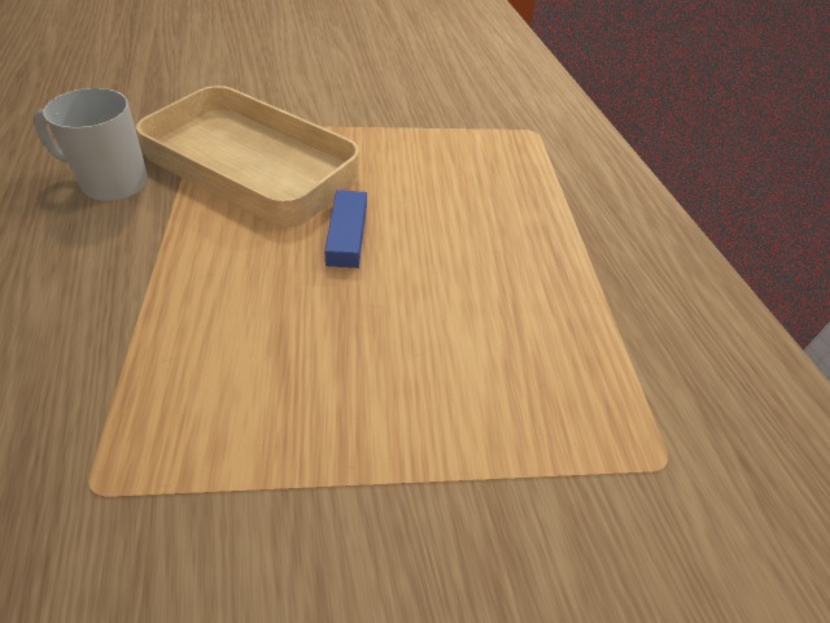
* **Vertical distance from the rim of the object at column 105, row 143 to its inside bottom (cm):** 8.1
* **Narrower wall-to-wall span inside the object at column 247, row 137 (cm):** 12.0
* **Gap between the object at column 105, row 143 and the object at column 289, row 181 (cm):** 1.1
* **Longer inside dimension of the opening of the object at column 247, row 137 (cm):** 21.4
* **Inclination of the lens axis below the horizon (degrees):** 48
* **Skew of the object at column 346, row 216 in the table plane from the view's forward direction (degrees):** 3
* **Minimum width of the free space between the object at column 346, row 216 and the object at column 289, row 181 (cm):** 0.7
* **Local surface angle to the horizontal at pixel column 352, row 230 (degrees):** 0
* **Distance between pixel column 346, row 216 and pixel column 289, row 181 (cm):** 9.9
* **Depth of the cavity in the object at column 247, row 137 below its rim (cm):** 2.8
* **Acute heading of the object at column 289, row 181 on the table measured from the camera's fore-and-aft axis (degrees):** 61
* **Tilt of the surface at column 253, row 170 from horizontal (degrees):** 0
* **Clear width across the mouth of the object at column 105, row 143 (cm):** 6.9
